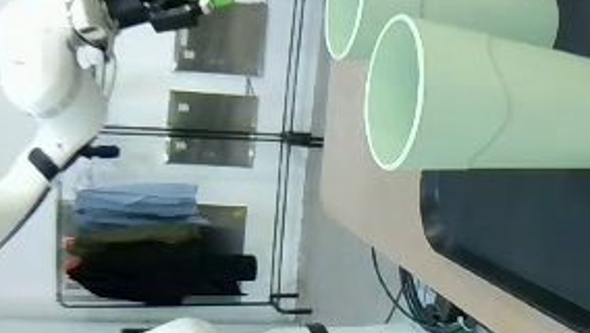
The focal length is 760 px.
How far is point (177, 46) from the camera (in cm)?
406.0
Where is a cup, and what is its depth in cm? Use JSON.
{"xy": [458, 98], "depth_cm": 38.5}
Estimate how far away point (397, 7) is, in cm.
47.9
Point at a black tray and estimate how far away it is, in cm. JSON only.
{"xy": [559, 238], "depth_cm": 53.5}
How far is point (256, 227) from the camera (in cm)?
438.2
